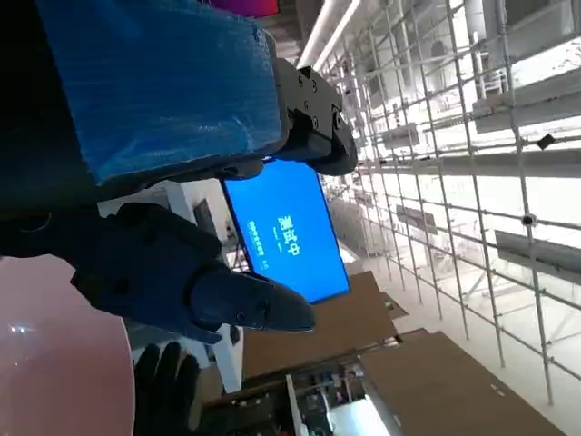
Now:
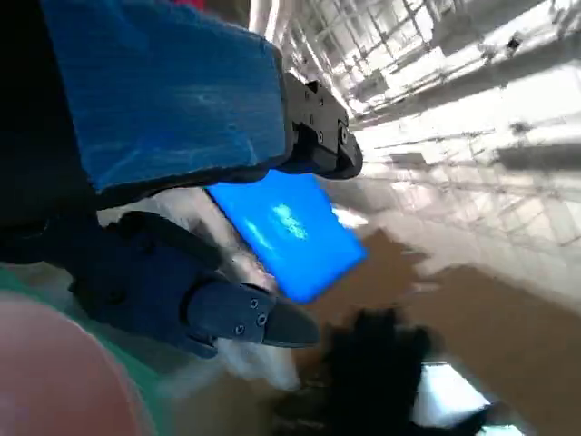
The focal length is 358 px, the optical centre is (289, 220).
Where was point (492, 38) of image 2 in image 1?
[528, 130]
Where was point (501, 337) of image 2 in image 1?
[453, 414]
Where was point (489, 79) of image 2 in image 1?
[515, 165]
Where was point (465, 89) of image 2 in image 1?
[489, 167]
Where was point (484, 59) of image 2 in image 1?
[514, 147]
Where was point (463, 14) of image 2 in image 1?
[507, 99]
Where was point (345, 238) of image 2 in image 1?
[336, 267]
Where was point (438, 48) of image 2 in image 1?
[474, 122]
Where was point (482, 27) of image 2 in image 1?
[521, 117]
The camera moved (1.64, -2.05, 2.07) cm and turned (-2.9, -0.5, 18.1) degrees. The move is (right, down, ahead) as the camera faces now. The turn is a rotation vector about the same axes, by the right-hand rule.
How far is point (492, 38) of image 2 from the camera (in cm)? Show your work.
In image 1: (528, 130)
Lens distortion: small
With the camera's turn undone = (528, 130) rotated by (2.9, 0.5, -18.1) degrees = (493, 38)
Disparity in x = 493 − 492 = 1 px, too small to triangulate
Estimated depth ≈ 244.6 cm
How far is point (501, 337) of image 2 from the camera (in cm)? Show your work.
In image 1: (453, 414)
Lens distortion: small
With the camera's turn undone = (453, 414) rotated by (2.9, 0.5, -18.1) degrees = (502, 333)
Disparity in y = 333 − 337 = -4 px, too small to triangulate
Estimated depth ≈ 248.7 cm
